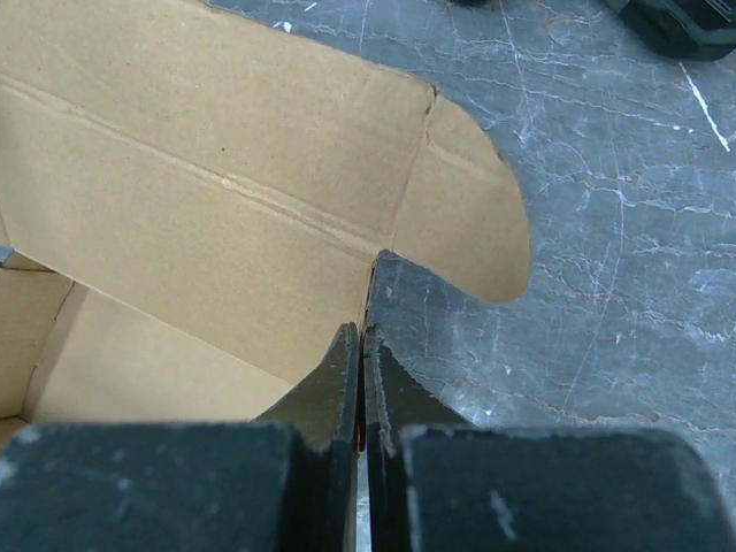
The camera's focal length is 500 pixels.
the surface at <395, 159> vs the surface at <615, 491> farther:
the surface at <395, 159>
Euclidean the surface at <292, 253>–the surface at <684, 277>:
20.6 centimetres
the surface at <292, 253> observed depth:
15.5 centimetres
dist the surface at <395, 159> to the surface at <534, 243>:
15.3 centimetres
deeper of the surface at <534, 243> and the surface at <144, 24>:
the surface at <534, 243>
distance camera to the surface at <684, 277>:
24.9 centimetres
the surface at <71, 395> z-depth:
27.4 centimetres
